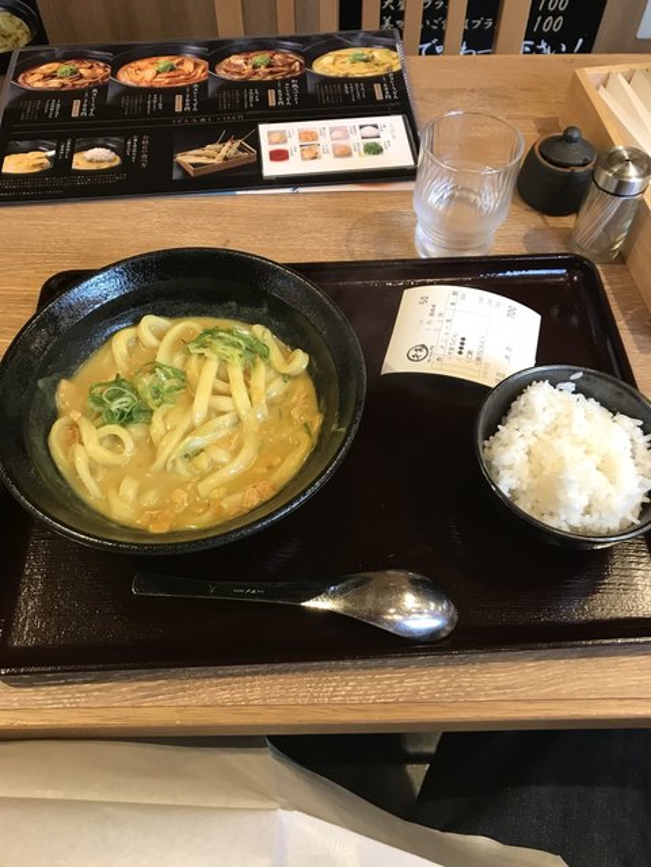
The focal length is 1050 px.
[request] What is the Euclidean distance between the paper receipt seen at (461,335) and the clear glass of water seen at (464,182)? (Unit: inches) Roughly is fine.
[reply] 5
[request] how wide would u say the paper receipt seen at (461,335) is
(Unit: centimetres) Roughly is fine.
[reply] 6
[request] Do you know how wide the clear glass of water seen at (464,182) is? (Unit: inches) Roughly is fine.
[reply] 3
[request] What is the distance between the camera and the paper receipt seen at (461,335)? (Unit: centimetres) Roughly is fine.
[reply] 67
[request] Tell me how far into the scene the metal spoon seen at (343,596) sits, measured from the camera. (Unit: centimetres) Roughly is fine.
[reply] 56
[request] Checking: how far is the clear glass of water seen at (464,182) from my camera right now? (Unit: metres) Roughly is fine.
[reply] 0.72
